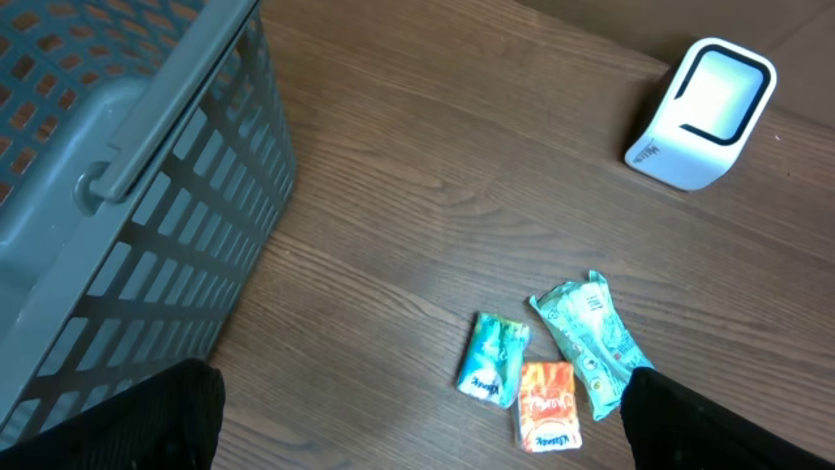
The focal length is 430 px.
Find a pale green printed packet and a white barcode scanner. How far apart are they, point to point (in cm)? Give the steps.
Pale green printed packet: pixel (576, 308), depth ≈ 40.6 cm
White barcode scanner: pixel (688, 145), depth ≈ 40.9 cm
Offset across the image ≈ 19.3 cm
Depth offset = 40.9 − 40.6 = 0.3 cm
Total distance = √(offset across the image² + depth offset²) = √(19.3² + 0.3²) = 19.3 cm
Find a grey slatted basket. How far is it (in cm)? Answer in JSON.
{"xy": [149, 161], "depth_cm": 16.2}
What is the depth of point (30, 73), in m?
0.357
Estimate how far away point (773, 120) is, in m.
0.492
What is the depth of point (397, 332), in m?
0.415
